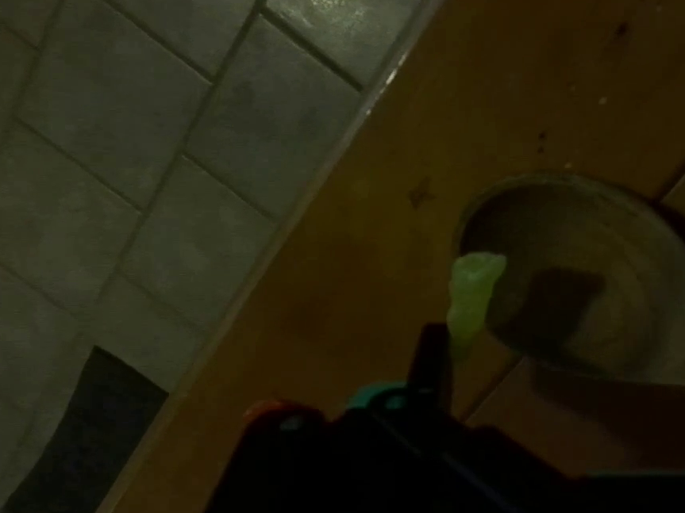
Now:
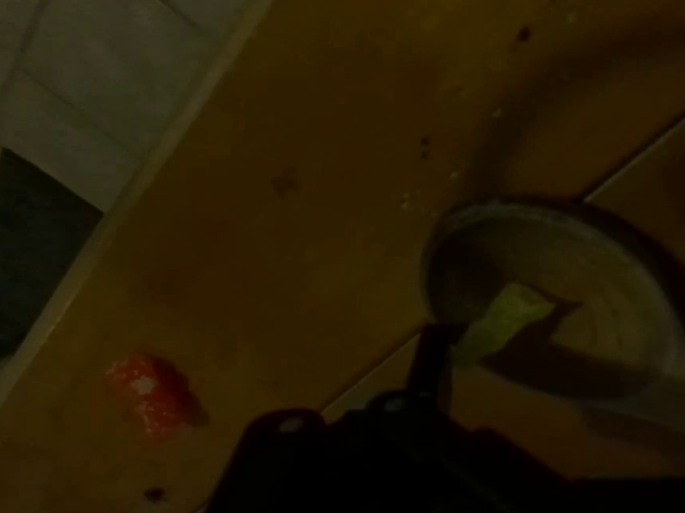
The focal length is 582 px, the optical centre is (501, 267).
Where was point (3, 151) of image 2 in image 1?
[94, 348]
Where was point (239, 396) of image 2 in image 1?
hidden
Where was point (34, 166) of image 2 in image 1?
[119, 359]
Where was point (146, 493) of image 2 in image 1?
out of view
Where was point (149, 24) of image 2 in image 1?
[232, 221]
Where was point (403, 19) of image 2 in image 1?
[521, 34]
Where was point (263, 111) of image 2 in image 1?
[405, 131]
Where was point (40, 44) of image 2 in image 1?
[139, 248]
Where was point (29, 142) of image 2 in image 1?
[118, 337]
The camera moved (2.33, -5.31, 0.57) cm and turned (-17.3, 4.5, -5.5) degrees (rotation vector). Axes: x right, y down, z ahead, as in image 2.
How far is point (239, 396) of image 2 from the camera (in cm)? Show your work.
Same point in image 1: hidden, so can't triangulate
Depth ≈ 20.2 cm
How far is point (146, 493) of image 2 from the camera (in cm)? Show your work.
Same point in image 1: out of view, so can't triangulate
Depth ≈ 24.4 cm
